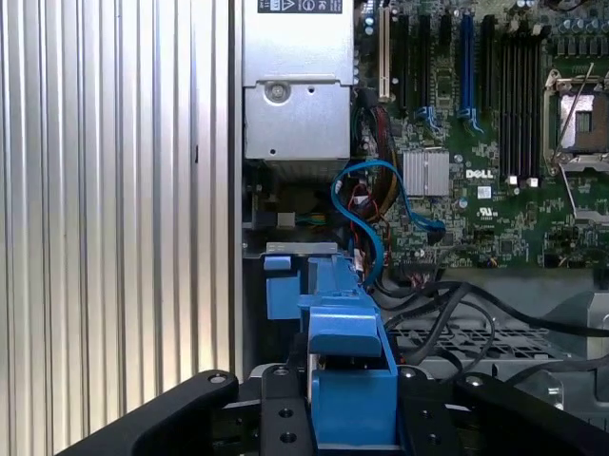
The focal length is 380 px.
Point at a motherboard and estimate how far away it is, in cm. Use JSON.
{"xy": [495, 142], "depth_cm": 36.4}
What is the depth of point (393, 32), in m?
0.358
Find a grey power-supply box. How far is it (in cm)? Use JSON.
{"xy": [294, 96], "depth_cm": 22.3}
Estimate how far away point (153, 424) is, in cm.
8.8
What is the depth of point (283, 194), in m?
0.360
